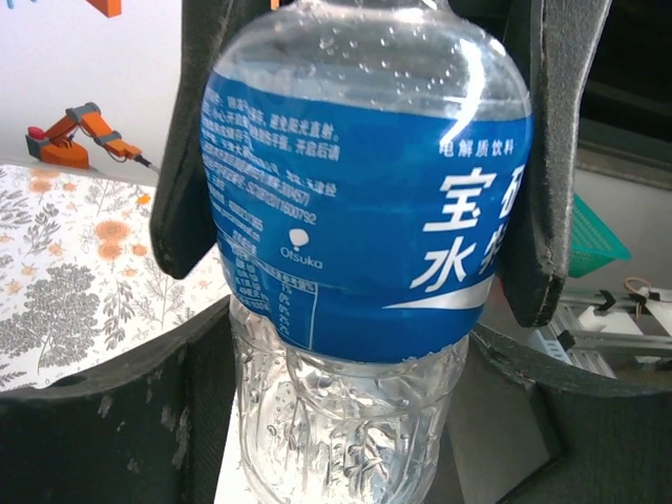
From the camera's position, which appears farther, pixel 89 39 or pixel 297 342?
pixel 89 39

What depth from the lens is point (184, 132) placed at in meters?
0.08

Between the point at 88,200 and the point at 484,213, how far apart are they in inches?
27.97

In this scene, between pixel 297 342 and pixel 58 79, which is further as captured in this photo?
pixel 58 79

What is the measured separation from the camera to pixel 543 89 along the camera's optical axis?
79 millimetres

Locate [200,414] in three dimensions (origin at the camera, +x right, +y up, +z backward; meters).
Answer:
(-0.029, -0.035, -0.089)

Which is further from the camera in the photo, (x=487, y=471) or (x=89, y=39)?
(x=89, y=39)

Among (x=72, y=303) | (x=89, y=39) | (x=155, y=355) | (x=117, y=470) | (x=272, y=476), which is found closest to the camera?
(x=117, y=470)

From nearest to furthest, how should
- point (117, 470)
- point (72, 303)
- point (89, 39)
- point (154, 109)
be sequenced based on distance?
point (117, 470) → point (72, 303) → point (89, 39) → point (154, 109)

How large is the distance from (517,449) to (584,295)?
917 mm

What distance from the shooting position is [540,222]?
7.4cm

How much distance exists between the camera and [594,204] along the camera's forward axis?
106.8cm

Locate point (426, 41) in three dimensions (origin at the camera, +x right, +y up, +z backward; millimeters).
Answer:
(14, 31, -60)

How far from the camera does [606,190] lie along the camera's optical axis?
1045 millimetres

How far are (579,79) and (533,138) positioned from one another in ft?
0.05

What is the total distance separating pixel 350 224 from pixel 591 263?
3.234ft

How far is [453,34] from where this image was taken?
6.2 cm

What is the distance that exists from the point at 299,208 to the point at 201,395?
0.171 feet

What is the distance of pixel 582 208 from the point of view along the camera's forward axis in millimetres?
994

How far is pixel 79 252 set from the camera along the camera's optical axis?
1.862 feet

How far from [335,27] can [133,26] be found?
0.69 metres

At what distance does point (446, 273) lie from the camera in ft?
0.22

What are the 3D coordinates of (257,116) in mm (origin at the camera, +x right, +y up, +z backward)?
(-11, 20, -61)
